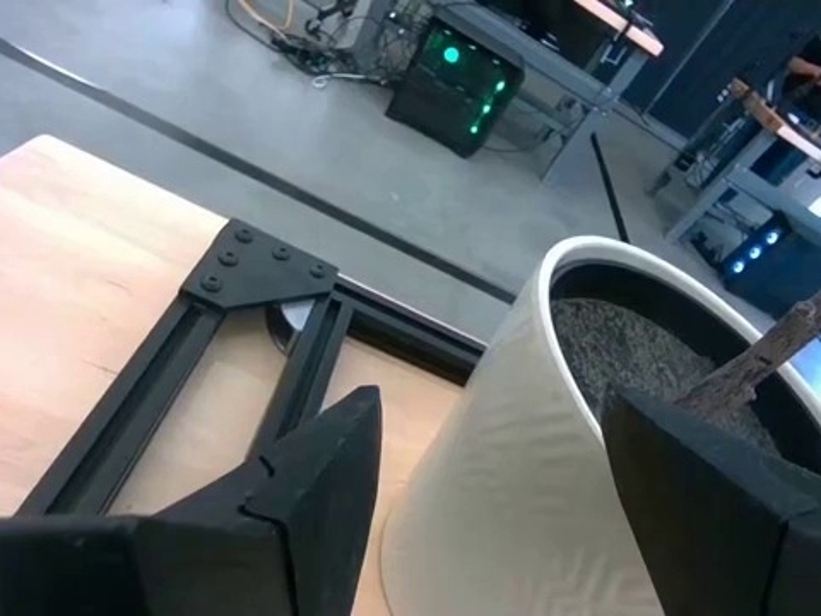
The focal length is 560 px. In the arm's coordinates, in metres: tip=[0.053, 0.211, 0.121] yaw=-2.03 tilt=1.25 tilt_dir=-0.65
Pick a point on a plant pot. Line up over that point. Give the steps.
Plant pot: pixel (510, 544)
Spot straight below the gripper: below the picture
Gap right in the picture ≈ 0.036 m
Gap up in the picture ≈ 0.000 m
Picture right, in the arm's axes = (cos(yaw), sin(yaw)) = (cos(-2.03), sin(-2.03)) = (-0.443, -0.896)
Picture up, in the arm's axes = (-sin(yaw), cos(yaw)) = (0.896, -0.443)
Move = gap right · picture right + gap up · picture up = 0.036 · (-0.443, -0.896) + 0.000 · (0.896, -0.443) = (-0.016, -0.032) m
New position = tip + move = (0.053, 0.211) + (-0.016, -0.032) = (0.037, 0.179) m
Distance to move = √((-0.016)² + (-0.032)²) = 0.036 m
Lined up already (within 0.02 m)? 0.036 ≥ 0.02, so no
